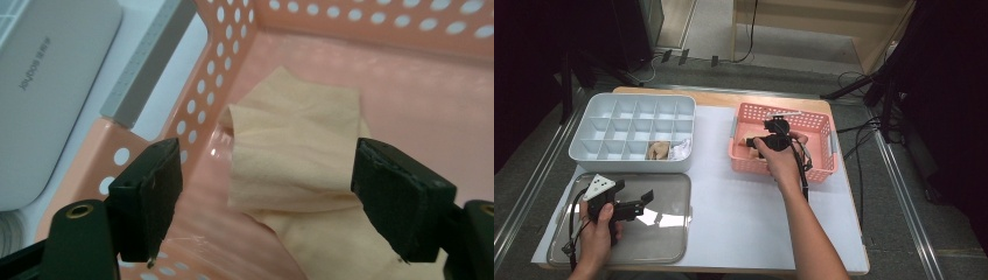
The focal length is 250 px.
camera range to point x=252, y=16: 0.196 m
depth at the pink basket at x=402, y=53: 0.179 m
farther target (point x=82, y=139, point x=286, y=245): point x=82, y=139
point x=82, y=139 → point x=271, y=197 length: 0.180 m
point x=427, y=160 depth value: 0.154 m
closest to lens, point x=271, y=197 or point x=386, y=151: point x=386, y=151
